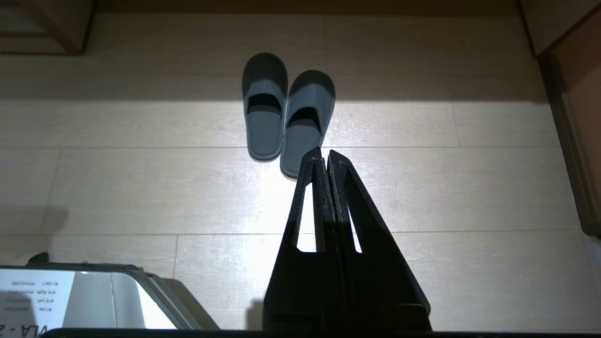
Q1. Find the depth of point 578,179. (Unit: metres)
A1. 0.673

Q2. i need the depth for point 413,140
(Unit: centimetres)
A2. 71.0

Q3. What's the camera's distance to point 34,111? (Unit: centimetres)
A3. 70.3

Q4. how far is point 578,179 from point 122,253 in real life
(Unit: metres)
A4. 1.004

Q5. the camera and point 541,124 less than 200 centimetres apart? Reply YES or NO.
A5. YES.

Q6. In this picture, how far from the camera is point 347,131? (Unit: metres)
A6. 0.712

